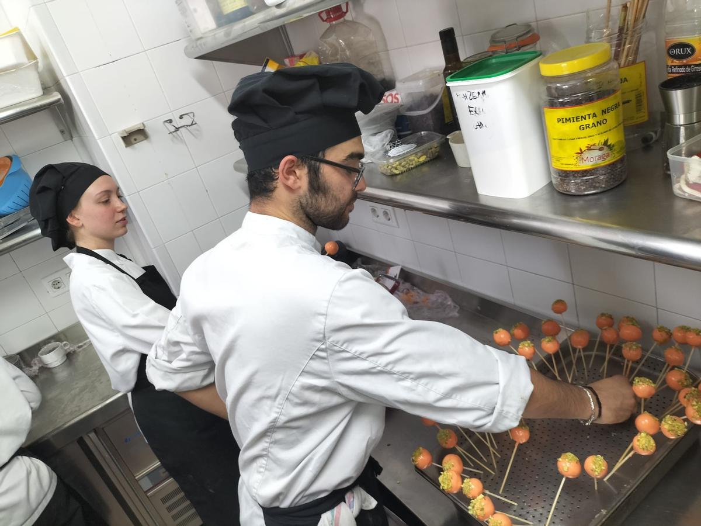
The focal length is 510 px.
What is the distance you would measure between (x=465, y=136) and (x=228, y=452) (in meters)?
1.38

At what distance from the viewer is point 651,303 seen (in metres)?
1.13

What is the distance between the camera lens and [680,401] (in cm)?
92

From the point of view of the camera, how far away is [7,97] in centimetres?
184

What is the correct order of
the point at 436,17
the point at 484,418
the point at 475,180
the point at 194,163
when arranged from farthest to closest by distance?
1. the point at 194,163
2. the point at 436,17
3. the point at 475,180
4. the point at 484,418

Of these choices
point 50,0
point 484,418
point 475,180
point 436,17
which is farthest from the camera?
point 50,0

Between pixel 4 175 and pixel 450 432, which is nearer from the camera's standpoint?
pixel 450 432

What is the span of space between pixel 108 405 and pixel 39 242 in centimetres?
86

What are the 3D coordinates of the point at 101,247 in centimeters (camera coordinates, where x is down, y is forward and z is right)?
(-5, 175, -85)

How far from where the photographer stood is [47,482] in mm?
1718

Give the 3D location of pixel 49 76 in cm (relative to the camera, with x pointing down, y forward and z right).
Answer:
(-76, 209, -123)

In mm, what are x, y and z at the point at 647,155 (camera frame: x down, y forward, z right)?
(-198, 945, 548)

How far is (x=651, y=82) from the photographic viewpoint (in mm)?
980

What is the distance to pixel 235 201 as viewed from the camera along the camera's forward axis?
2270 millimetres

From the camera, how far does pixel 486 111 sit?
0.89 m

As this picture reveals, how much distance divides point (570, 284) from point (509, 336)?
247 millimetres

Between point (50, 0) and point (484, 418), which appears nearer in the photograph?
point (484, 418)

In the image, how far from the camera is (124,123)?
6.30 ft

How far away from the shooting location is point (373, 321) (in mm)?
789

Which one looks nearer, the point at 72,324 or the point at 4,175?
the point at 4,175

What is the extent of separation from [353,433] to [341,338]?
280mm

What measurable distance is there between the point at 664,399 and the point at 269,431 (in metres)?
0.80

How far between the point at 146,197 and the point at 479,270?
1.30 meters
